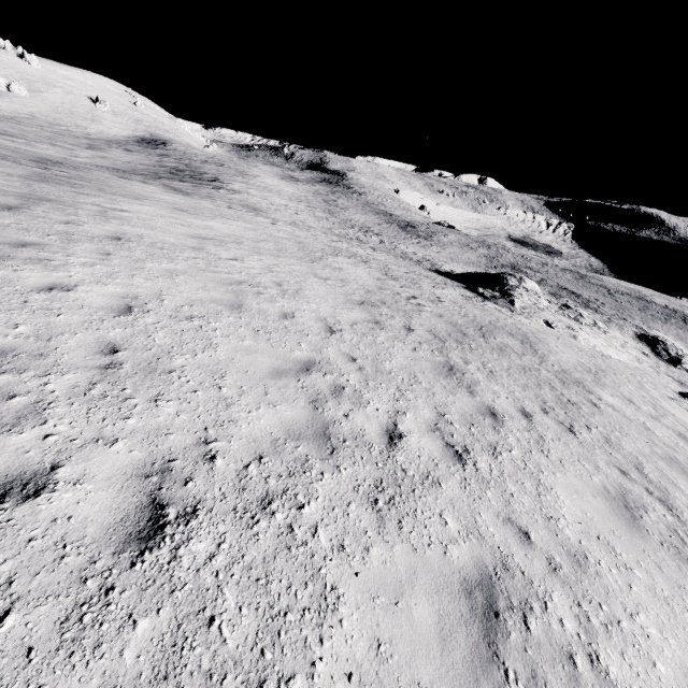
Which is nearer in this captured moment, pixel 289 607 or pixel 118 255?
pixel 289 607

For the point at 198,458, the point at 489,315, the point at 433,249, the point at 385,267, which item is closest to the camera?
the point at 198,458

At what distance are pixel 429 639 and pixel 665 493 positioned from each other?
22.0 feet

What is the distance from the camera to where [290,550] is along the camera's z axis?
10.1ft

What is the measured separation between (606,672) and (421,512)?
2.00 metres

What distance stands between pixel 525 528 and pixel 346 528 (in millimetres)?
2510

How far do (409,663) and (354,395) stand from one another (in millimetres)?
3654

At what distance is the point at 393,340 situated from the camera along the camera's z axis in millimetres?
9219

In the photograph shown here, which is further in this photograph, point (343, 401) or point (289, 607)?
point (343, 401)

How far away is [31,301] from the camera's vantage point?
5.04m

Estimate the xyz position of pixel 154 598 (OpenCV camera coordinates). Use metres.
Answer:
(-1.34, 1.80, 2.44)

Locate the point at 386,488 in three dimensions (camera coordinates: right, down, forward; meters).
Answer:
(0.52, 1.76, 4.18)

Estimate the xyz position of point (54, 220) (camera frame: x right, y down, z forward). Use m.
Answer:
(-6.93, -2.94, 8.23)

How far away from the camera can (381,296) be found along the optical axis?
1350cm

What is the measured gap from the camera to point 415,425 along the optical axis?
5.72m

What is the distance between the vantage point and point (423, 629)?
9.43ft

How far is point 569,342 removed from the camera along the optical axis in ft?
64.6

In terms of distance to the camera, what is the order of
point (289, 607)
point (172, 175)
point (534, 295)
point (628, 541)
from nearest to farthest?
point (289, 607) < point (628, 541) < point (534, 295) < point (172, 175)

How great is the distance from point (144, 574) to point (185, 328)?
4.12 m

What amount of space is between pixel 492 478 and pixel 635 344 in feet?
102

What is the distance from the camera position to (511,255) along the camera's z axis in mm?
62812

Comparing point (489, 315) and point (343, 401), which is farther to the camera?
point (489, 315)

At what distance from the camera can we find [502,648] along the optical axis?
2957 millimetres
